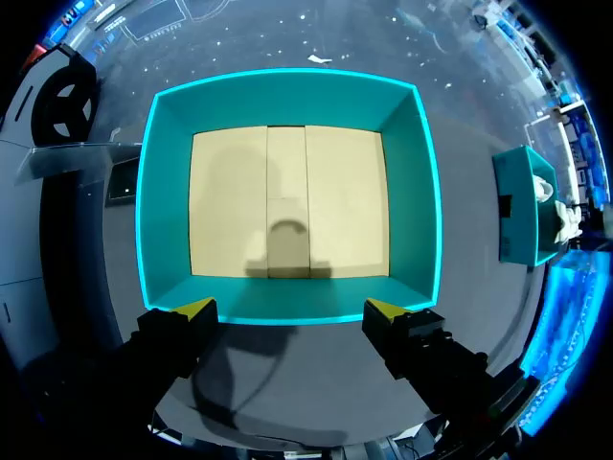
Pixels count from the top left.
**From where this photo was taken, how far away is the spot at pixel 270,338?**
I'd estimate 33.7 cm.

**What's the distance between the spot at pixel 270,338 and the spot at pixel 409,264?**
Around 27.4 cm.

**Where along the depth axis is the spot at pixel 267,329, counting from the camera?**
It's about 33.6 cm away.

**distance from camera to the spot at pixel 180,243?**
The camera is 29.7 cm from the spot at pixel 180,243.

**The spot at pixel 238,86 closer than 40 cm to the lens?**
Yes

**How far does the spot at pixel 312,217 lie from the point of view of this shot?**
The camera is 33.2 cm from the spot at pixel 312,217.

